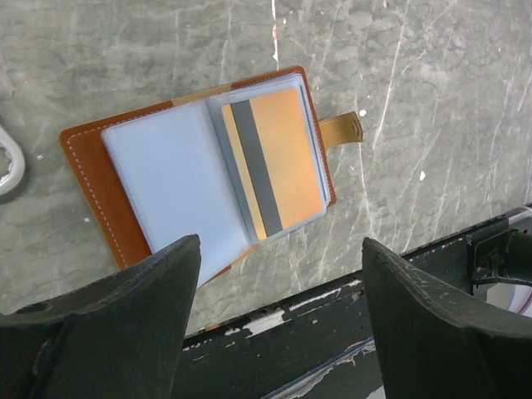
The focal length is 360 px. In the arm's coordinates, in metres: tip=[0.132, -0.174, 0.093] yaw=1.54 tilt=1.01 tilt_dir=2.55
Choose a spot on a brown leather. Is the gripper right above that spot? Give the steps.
Brown leather: at (81, 140)
Going straight down, the gripper lands at: (206, 224)
Gap right in the picture ≈ -0.059 m
Gap up in the picture ≈ 0.042 m
Picture right, in the arm's axes = (cos(yaw), sin(yaw)) = (cos(1.54), sin(1.54)) = (0.031, 1.000)
Picture up, in the arm's axes = (-sin(yaw), cos(yaw)) = (-1.000, 0.031)
Move = gap right × picture right + gap up × picture up = -0.059 × (0.031, 1.000) + 0.042 × (-1.000, 0.031) = (-0.044, -0.058) m
Goal = tip + move = (0.132, -0.174) + (-0.044, -0.058) = (0.088, -0.232) m
Distance to move = √((-0.044)² + (-0.058)²) = 0.073 m
Lined up (within 0.02 m)? 0.073 ≥ 0.02, so no
